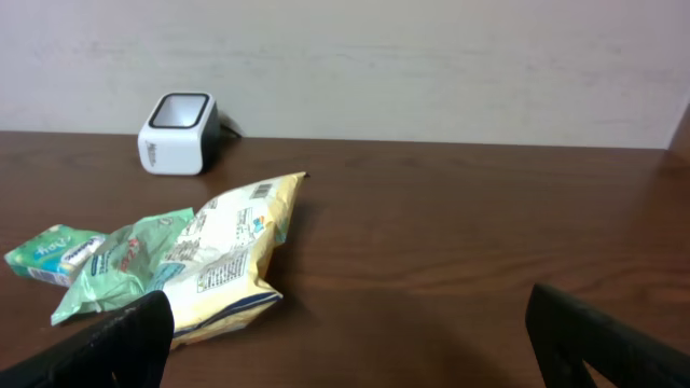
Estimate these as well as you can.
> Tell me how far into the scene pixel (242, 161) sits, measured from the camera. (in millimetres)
Around 540 millimetres.
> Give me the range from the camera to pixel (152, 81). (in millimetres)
About 575 millimetres.
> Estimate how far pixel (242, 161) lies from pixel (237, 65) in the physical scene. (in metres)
0.156 metres
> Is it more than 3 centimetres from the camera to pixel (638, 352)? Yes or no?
Yes
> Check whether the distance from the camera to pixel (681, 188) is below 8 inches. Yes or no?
No
